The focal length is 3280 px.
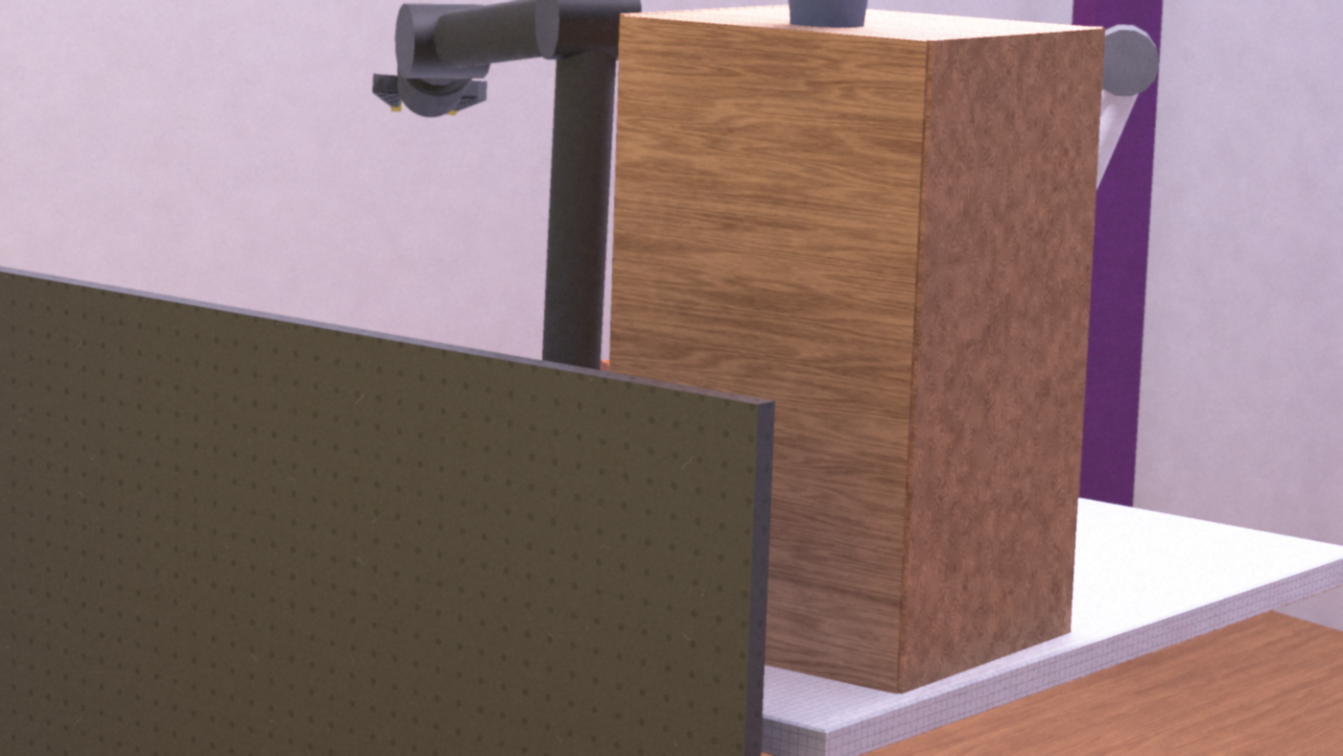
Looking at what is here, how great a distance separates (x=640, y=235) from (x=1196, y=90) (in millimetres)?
3928

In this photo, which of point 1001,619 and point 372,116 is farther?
point 372,116

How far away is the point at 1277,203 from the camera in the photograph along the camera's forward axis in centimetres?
622.4

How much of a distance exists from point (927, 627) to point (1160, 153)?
4.054 m

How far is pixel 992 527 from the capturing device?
2.595 metres

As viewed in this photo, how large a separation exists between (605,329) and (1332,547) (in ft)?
10.639

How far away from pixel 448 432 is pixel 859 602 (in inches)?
13.57

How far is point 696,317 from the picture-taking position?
2.586 metres

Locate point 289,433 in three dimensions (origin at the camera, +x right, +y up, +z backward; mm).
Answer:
(-299, -43, -2567)

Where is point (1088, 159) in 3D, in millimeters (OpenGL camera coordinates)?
(335, 176, -2641)

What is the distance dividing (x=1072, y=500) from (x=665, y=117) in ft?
1.533

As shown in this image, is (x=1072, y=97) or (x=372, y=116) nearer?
(x=1072, y=97)

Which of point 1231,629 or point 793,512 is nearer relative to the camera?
point 793,512

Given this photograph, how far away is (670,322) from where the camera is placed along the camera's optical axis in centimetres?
260.3

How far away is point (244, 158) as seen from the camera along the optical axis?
5700 millimetres

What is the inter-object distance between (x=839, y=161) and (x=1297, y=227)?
384.8 centimetres

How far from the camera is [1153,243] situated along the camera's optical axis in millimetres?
6498

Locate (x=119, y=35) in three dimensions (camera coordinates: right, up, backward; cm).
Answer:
(-92.9, 57.5, -552.1)

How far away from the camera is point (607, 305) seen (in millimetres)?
6215

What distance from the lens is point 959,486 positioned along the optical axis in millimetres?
2546

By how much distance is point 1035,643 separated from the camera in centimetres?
267.6
